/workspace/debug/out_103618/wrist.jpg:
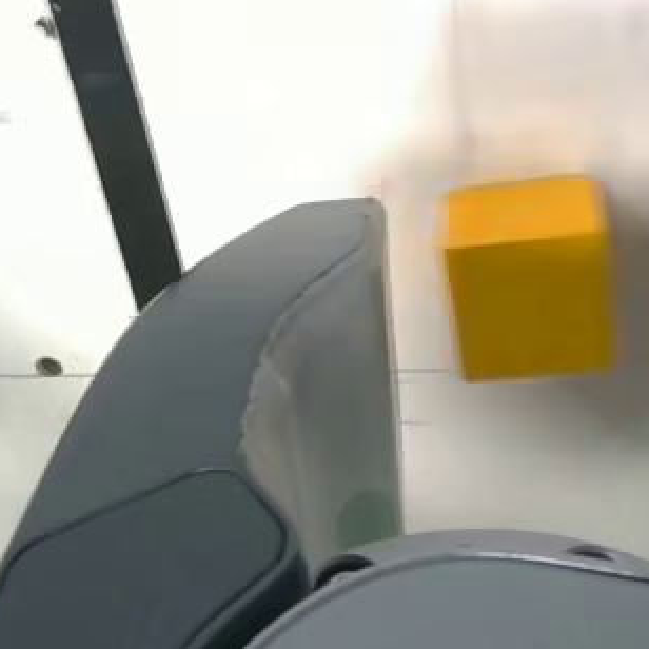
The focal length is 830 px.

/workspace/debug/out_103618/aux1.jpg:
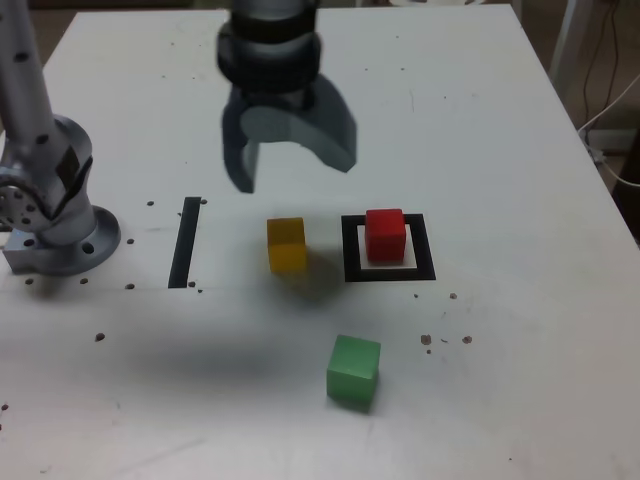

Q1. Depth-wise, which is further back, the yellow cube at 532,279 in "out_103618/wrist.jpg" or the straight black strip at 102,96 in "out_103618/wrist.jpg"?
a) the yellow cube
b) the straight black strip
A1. b)

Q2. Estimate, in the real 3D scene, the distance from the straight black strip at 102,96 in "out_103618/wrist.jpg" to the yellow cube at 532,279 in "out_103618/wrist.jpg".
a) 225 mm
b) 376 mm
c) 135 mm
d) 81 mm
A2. c)

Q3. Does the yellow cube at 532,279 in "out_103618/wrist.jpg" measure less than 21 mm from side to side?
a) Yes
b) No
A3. b)

